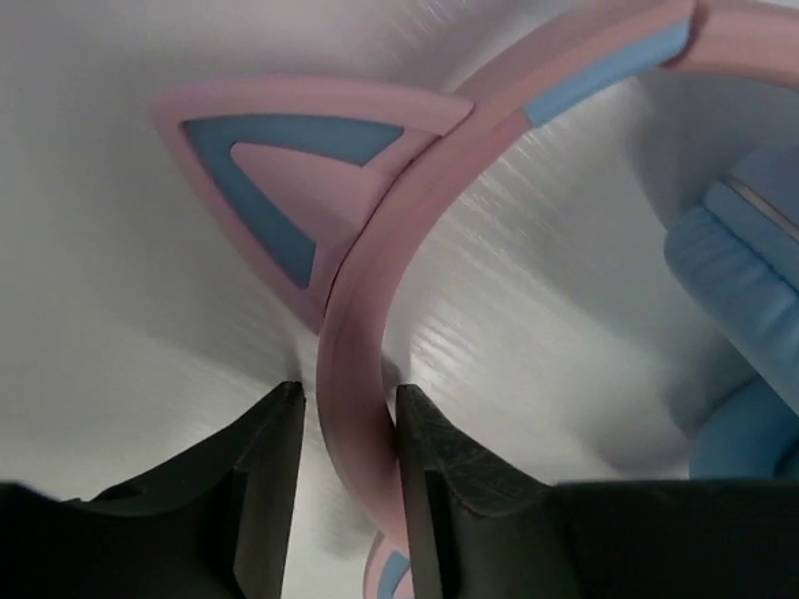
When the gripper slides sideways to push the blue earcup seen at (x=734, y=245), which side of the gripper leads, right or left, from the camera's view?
right

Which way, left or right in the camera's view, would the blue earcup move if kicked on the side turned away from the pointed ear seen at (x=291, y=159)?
left

